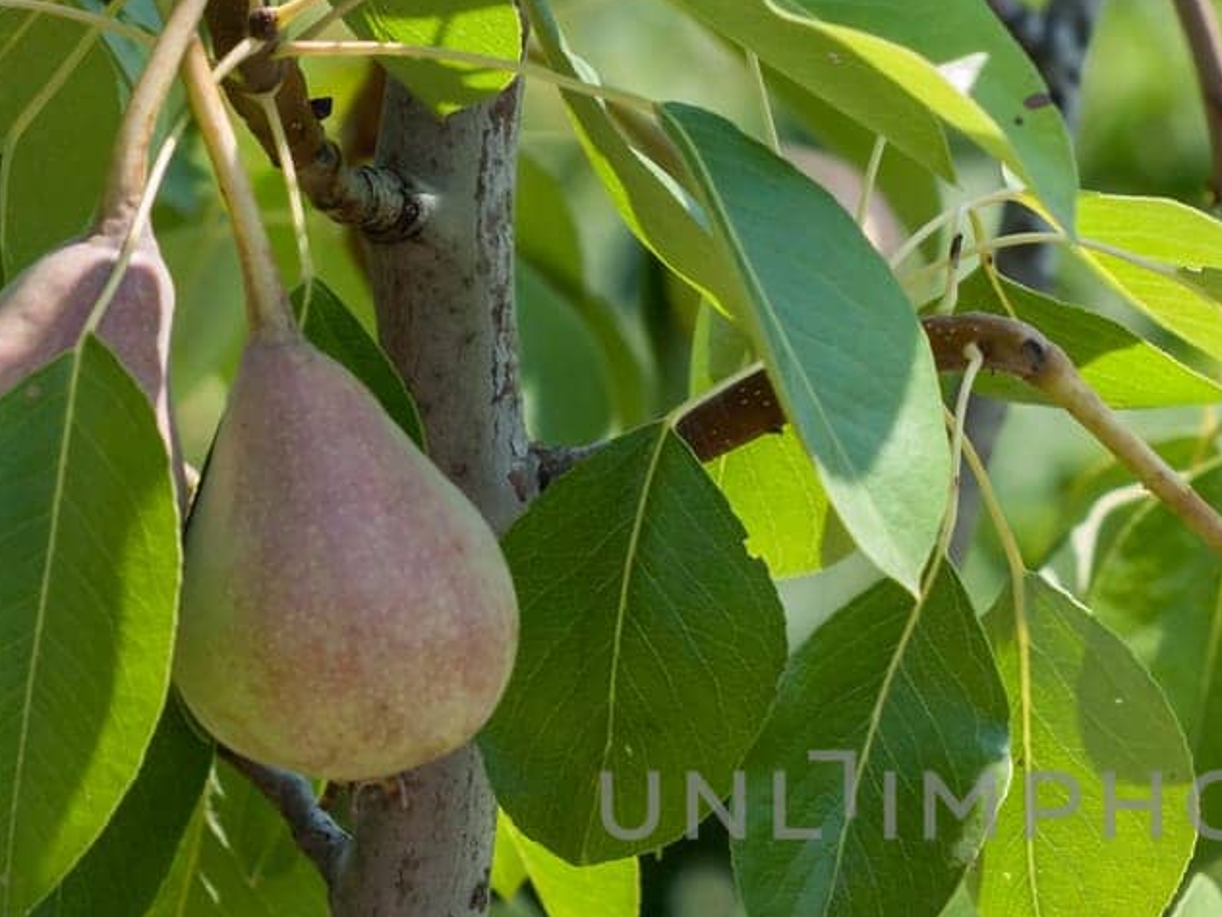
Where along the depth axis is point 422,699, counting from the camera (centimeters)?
73.8 centimeters
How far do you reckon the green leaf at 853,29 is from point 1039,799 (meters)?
0.195 meters
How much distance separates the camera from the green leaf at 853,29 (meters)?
0.723 meters
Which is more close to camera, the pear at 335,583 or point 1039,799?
the pear at 335,583
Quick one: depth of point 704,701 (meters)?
0.843 meters
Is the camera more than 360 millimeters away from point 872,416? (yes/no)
yes
